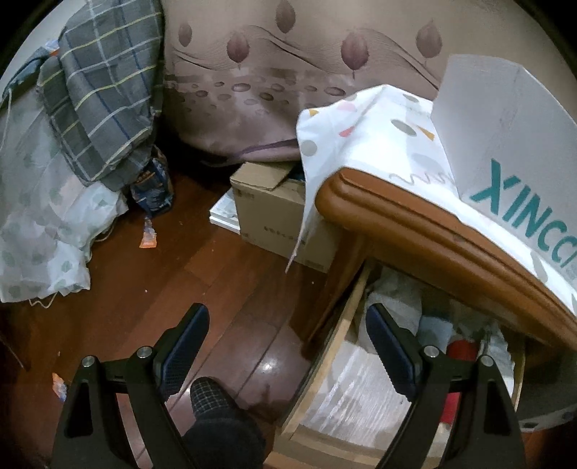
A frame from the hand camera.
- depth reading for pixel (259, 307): 0.56 metres
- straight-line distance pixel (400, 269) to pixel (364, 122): 0.15 metres
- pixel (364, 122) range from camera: 0.19 metres
